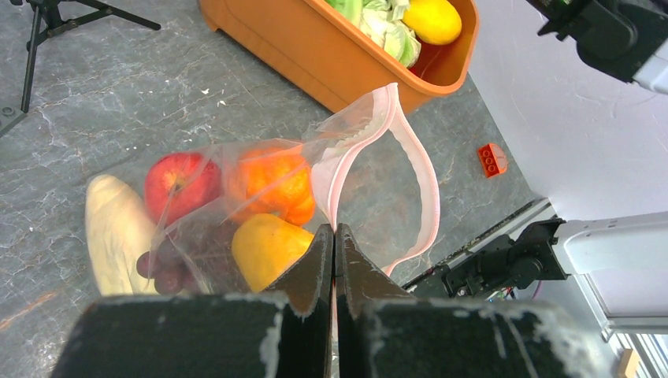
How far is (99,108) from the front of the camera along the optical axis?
1.235 ft

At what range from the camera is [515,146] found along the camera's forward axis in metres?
0.784

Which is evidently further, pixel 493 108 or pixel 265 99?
pixel 493 108

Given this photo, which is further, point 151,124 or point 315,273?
point 151,124

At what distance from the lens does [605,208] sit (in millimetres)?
684

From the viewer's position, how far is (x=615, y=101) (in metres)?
0.622

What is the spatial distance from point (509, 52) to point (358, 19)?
18.18 inches

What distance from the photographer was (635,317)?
2.292 feet

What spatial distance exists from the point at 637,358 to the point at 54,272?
39.72 inches

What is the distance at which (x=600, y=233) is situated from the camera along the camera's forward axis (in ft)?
1.361

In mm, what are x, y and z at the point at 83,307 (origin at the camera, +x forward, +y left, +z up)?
(315, 239, -110)

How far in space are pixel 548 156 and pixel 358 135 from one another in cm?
72.1

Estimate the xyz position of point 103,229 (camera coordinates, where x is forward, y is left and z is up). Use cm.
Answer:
(29.8, 20.8, -3.5)

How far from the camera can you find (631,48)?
12.10 inches

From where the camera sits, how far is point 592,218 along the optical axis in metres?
0.707

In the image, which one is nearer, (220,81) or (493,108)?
(220,81)

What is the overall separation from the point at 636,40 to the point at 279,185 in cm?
34.2

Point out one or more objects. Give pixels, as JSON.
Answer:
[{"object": "zip-top bag", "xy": [237, 181]}]
